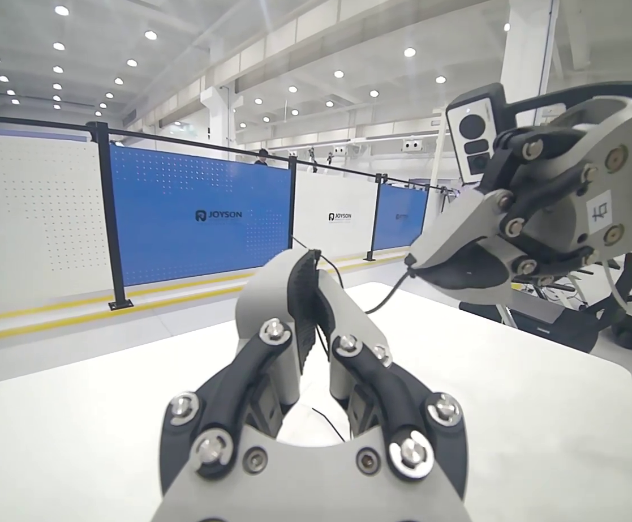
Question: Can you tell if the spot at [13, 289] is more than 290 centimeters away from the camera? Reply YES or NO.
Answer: NO

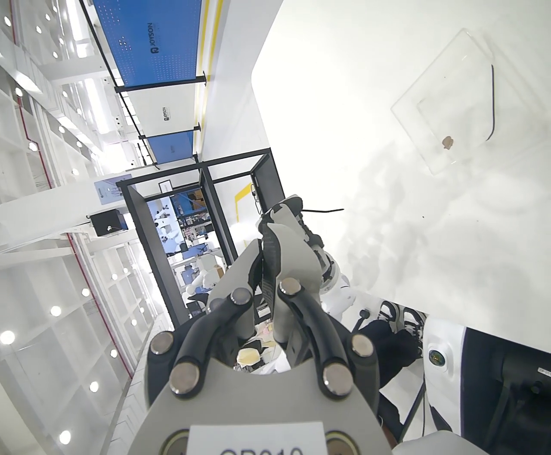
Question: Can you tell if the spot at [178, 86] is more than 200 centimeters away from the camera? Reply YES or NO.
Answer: YES

